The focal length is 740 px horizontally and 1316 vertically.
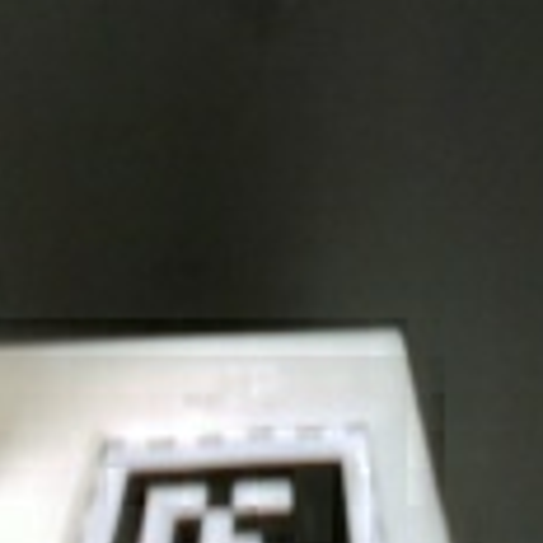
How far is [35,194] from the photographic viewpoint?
13.6 centimetres

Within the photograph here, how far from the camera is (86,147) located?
0.135 m

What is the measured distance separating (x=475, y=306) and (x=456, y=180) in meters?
0.015

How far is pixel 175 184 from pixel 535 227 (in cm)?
6.7

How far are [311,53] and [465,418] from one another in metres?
0.051

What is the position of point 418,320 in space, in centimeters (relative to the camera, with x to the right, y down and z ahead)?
(2.8, 0.5, 14.1)

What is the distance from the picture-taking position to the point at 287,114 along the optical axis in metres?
0.133

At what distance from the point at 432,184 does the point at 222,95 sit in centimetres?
4.0

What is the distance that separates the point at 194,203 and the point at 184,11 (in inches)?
0.78

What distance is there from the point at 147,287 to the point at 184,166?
15 millimetres

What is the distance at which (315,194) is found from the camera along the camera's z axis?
0.446 ft

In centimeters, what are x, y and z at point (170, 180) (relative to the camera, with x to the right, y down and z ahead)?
(-1.8, -0.9, 13.6)

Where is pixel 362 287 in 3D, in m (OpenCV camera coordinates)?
(0.017, 0.002, 0.140)

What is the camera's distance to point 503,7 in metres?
0.129

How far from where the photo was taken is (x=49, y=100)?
133 millimetres

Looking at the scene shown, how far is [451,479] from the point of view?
0.484ft

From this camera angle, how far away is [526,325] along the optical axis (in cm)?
14.1

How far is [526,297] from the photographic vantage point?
0.459ft
